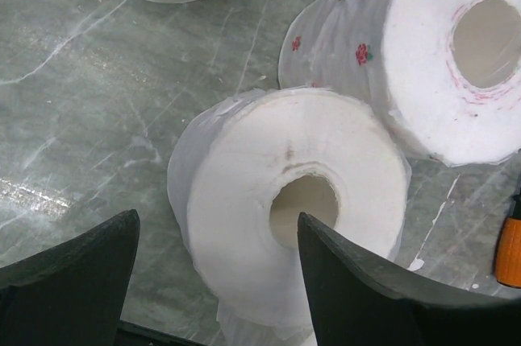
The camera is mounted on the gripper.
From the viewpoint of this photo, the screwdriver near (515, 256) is 31.6 centimeters away.
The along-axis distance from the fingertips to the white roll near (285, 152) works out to 2.3 centimeters.
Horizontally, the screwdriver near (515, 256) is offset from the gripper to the right.
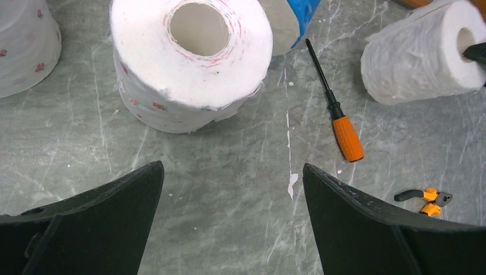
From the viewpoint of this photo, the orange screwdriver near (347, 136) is 33.9 centimeters away.
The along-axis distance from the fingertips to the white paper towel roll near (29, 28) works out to 8.1 centimeters.
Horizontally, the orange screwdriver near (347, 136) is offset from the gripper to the right.
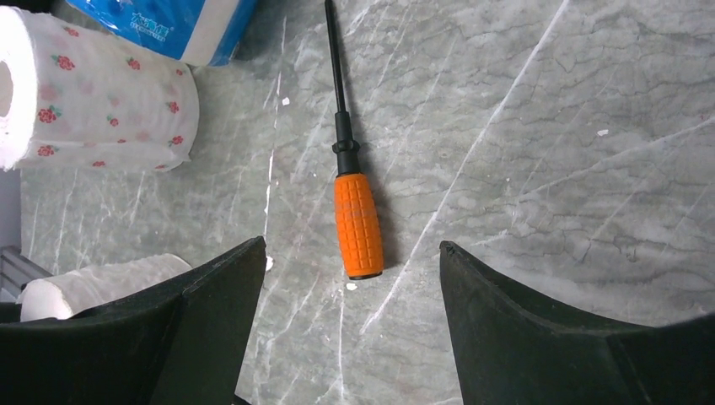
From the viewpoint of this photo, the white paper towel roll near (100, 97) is 25.6 centimeters away.
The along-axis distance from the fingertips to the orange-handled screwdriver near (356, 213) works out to 5.4 centimeters.
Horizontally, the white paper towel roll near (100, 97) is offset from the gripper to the left.
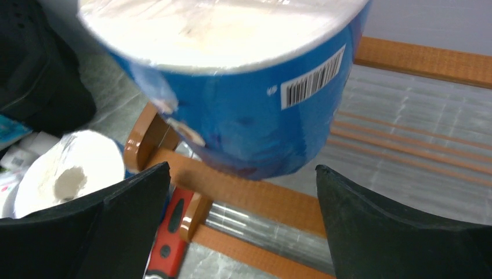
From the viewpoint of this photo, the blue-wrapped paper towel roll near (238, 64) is 6.6 centimeters away.
